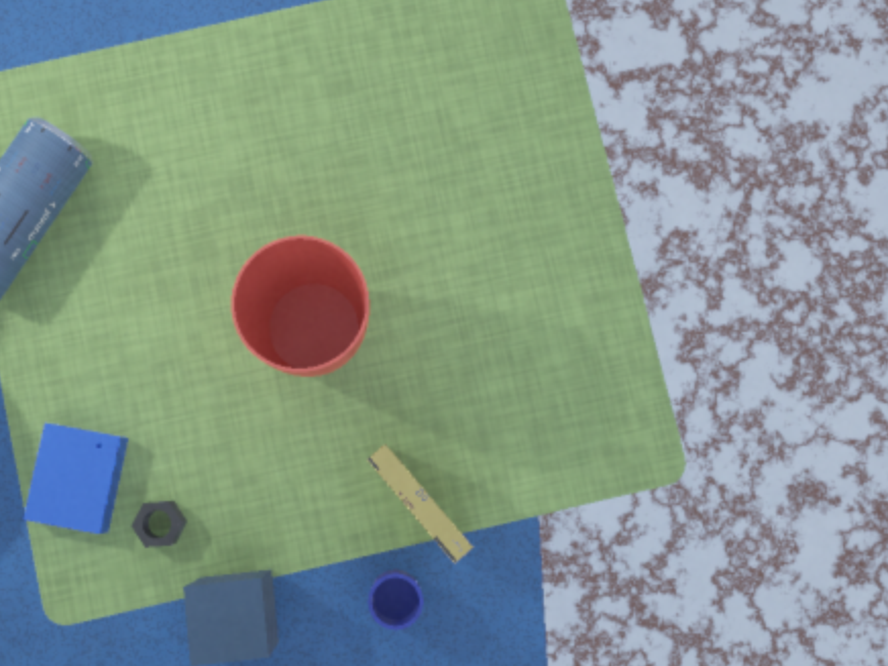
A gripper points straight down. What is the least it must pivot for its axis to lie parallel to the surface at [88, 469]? 90 degrees
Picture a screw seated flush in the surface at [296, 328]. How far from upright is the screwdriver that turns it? 0 degrees
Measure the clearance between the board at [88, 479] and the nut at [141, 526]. 0.020 m
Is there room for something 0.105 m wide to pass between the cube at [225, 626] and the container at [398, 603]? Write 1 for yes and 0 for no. 0
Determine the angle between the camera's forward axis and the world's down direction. 9 degrees
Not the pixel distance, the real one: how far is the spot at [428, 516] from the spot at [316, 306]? 0.181 m
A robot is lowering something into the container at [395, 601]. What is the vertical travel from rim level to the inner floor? 0.025 m
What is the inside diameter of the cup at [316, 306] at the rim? 0.085 m
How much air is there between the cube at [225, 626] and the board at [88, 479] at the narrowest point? 0.076 m
